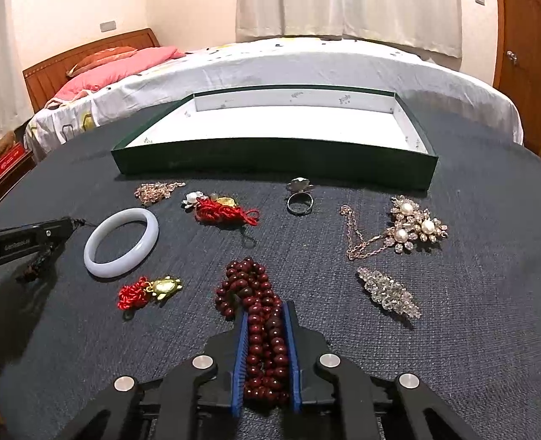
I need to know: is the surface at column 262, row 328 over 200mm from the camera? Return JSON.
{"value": false}
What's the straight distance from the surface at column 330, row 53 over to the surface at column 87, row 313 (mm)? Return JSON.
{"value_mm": 639}
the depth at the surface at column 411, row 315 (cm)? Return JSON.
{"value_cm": 11.0}
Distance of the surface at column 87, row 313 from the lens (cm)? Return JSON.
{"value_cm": 13.4}
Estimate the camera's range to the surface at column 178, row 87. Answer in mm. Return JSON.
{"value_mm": 638}
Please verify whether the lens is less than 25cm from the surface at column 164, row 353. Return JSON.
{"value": true}
